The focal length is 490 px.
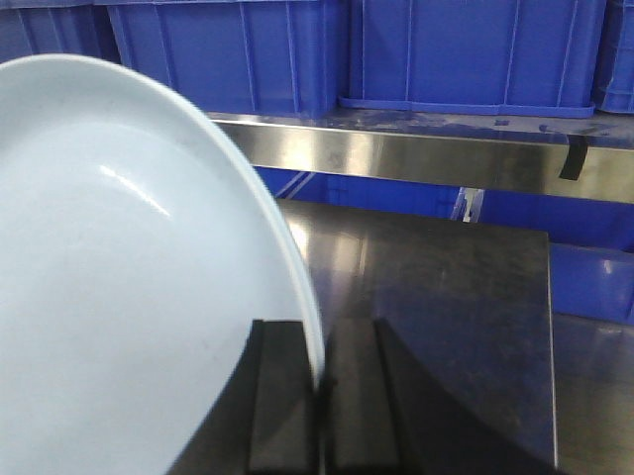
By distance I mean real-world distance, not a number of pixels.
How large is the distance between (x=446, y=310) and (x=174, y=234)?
339mm

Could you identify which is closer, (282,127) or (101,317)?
(101,317)

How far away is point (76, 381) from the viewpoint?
15.5 cm

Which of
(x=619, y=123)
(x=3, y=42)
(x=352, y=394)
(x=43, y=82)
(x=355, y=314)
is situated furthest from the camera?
(x=3, y=42)

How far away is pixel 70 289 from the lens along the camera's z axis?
0.512 ft

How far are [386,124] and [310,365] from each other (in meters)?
0.541

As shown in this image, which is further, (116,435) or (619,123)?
(619,123)

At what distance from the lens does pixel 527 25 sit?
0.620 meters

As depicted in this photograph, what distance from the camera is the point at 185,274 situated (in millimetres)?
144

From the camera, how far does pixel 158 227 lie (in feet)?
0.482

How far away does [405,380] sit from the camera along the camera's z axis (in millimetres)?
87

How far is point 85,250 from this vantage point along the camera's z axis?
15.4 centimetres

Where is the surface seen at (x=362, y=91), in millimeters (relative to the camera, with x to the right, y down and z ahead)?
(68, -193, 732)

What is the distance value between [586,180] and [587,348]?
577 mm

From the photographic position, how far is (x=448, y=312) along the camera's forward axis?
0.434 metres

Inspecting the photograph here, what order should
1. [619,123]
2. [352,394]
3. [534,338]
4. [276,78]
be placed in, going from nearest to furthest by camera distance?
[352,394] → [534,338] → [619,123] → [276,78]

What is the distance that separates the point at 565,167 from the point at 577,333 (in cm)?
60.9

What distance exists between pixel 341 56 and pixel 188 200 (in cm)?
61.8

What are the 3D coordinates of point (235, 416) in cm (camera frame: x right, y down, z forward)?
(-1.3, 3.2, 8.1)

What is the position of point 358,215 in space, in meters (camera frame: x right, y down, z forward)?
(0.052, -0.006, 0.617)

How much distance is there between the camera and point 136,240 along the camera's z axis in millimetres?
149

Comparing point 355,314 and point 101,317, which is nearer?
point 101,317
